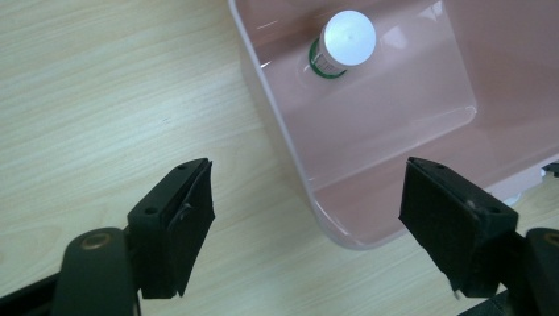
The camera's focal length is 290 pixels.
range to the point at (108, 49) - 23.9 centimetres
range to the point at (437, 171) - 8.7 centimetres
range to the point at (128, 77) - 24.2 centimetres
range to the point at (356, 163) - 27.4 centimetres
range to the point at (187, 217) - 7.9 centimetres
